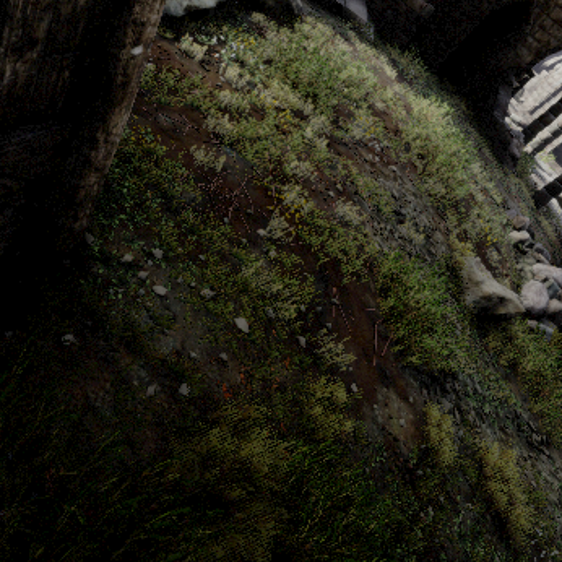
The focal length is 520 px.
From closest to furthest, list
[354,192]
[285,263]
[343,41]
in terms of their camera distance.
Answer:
1. [285,263]
2. [354,192]
3. [343,41]

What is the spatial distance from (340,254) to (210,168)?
186cm

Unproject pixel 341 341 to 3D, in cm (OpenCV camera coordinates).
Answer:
(65, 62, 572)

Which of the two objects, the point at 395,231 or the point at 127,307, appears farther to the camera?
the point at 395,231

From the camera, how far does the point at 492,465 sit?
23.2 ft

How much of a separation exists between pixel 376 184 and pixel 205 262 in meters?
4.77

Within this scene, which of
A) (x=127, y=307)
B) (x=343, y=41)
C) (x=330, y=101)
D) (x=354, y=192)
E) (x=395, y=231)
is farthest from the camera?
(x=343, y=41)

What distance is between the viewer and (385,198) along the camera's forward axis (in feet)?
28.7

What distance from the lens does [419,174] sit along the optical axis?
33.6 ft

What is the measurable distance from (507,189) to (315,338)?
13.5m

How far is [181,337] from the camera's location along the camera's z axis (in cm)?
423

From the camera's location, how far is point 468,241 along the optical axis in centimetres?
1075

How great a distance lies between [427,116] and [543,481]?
890 cm

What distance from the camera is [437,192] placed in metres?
10.1

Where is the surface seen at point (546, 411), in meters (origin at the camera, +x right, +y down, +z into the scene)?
(4.62, 2.21, 9.47)

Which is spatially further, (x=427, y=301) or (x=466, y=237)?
(x=466, y=237)

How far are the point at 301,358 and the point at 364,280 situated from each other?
203 cm

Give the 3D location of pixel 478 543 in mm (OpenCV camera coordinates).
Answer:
(2278, 2967, 6511)

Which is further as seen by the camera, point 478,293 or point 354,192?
point 478,293

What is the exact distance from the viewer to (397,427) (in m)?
6.15

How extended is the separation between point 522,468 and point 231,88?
23.7ft

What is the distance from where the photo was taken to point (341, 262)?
641cm

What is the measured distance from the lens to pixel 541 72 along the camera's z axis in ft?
105
